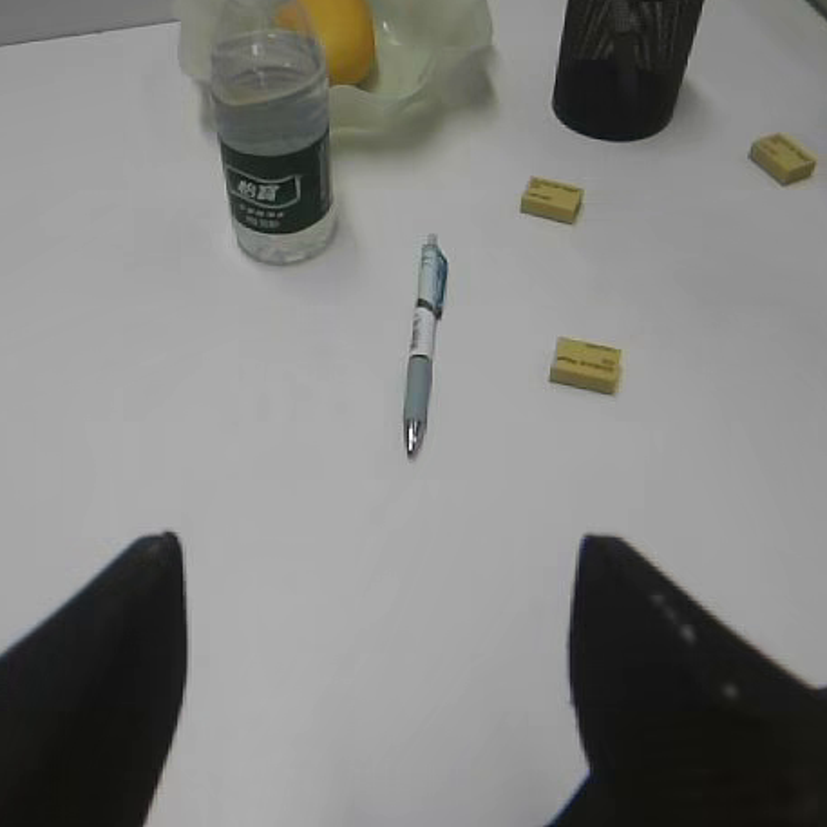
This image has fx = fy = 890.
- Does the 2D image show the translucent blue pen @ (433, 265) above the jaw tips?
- yes
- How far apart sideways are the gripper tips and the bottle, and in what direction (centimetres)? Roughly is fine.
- left: 5 centimeters
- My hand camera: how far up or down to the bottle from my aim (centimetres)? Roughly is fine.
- up: 6 centimeters
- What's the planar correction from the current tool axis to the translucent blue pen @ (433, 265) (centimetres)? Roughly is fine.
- right: 4 centimeters and down: 5 centimeters
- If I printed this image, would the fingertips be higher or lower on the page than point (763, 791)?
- higher
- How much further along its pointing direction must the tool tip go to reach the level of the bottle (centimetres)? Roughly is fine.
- 34 centimeters
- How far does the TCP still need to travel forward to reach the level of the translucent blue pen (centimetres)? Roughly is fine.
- 38 centimeters
